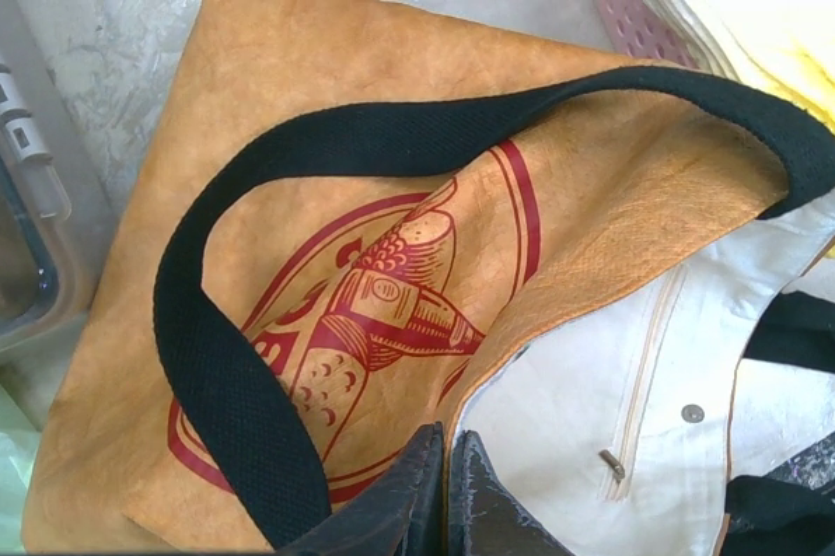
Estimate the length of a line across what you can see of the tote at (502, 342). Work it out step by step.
Physical span: about 35.8 cm
Edge pixels: (111, 254), (732, 394)
Span in the image = sqrt((732 - 111)^2 + (394 - 254)^2) = 637 px
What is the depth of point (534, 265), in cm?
21.0
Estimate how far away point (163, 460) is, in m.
0.218
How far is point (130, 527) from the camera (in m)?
0.225
